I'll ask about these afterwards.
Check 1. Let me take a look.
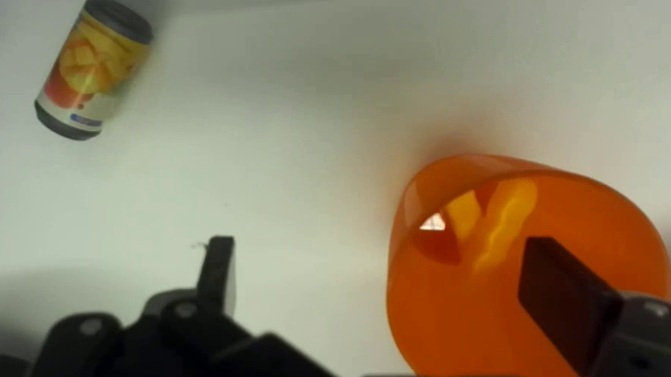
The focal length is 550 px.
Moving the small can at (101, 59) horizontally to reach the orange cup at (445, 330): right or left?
right
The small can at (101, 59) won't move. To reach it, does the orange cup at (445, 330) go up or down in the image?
up
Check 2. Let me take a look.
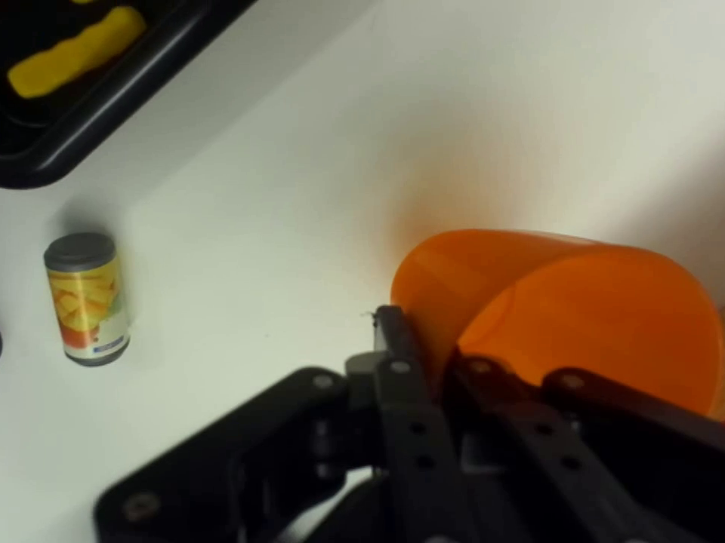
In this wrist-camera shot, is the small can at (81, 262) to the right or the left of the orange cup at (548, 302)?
left
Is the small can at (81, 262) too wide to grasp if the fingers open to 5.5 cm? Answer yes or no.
no
